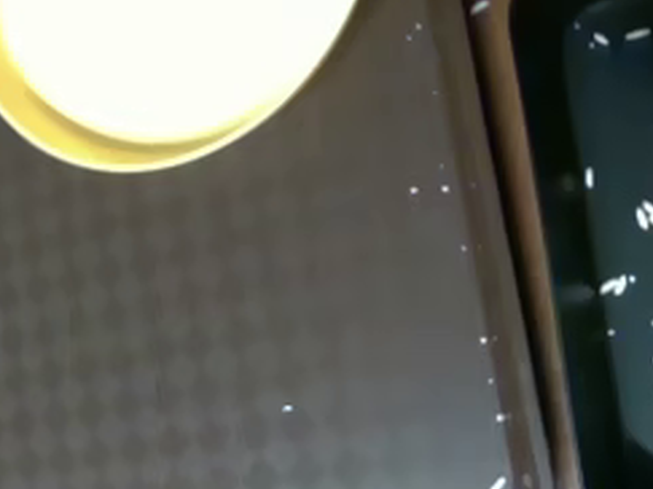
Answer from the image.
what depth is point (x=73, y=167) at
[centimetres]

35.3 centimetres, roughly.

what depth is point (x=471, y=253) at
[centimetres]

28.7 centimetres, roughly.

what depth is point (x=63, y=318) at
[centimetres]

35.0 centimetres, roughly.

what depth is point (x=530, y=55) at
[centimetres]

26.8 centimetres, roughly.

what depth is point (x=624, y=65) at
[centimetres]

27.5 centimetres, roughly.

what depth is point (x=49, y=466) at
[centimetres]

34.8 centimetres, roughly.

